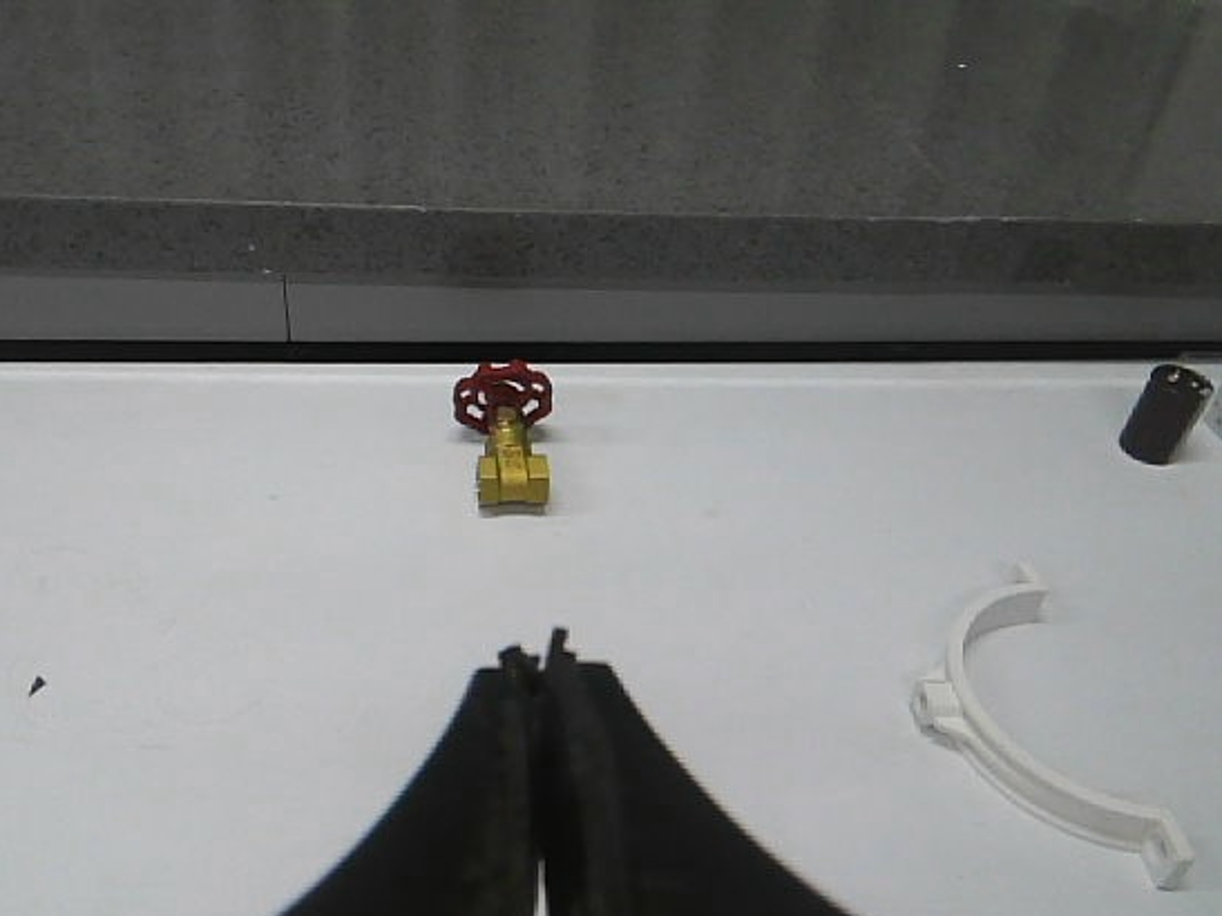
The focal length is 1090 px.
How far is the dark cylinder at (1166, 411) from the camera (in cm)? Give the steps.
True span ≈ 5.3 cm
Opposite edges: (1140, 461), (1188, 370)
Span in the image = sqrt((1188 - 1140)^2 + (461 - 370)^2) = 103 px
Distance from the camera = focal length * true span / span in the image = 1090 * 5.3 / 103 = 56.1 cm
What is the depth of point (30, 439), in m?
0.549
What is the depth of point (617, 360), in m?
0.647
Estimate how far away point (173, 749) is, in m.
0.412
